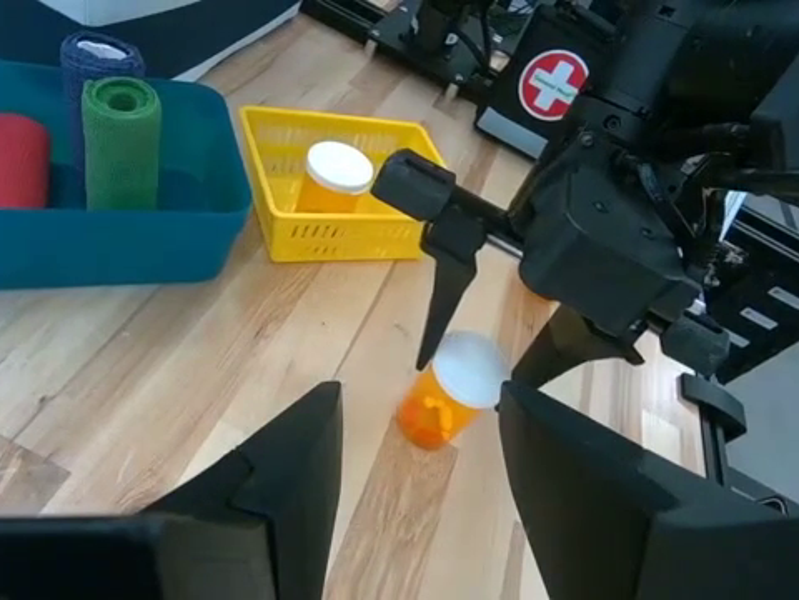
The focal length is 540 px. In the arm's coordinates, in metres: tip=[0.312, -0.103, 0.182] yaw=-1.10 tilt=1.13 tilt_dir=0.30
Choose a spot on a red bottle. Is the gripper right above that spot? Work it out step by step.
Red bottle: pixel (5, 162)
Going straight down, the gripper lands: below the image
Gap right in the image ≈ -0.184 m
Gap up in the image ≈ 0.205 m
Image right, in the arm's axes = (cos(yaw), sin(yaw)) = (cos(-1.10), sin(-1.10)) = (0.454, -0.891)
Image up, in the arm's axes = (-sin(yaw), cos(yaw)) = (0.891, 0.454)
Move = gap right × image right + gap up × image up = -0.184 × (0.454, -0.891) + 0.205 × (0.891, 0.454) = (0.099, 0.257) m
Target = tip + move = (0.312, -0.103) + (0.099, 0.257) = (0.411, 0.154) m
Length of the move = √(0.099² + 0.257²) = 0.275 m
Lined up (within 0.02 m)? 0.275 ≥ 0.02, so no
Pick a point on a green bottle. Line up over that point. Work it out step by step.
Green bottle: pixel (120, 142)
Going straight down, the gripper lands: below the image
Gap right in the image ≈ -0.116 m
Gap up in the image ≈ 0.184 m
Image right, in the arm's axes = (cos(yaw), sin(yaw)) = (cos(-1.10), sin(-1.10)) = (0.454, -0.891)
Image up, in the arm's axes = (-sin(yaw), cos(yaw)) = (0.891, 0.454)
Move = gap right × image right + gap up × image up = -0.116 × (0.454, -0.891) + 0.184 × (0.891, 0.454) = (0.111, 0.187) m
Target = tip + move = (0.312, -0.103) + (0.111, 0.187) = (0.423, 0.084) m
Length of the move = √(0.111² + 0.187²) = 0.217 m
Lined up already (within 0.02 m)? 0.217 ≥ 0.02, so no
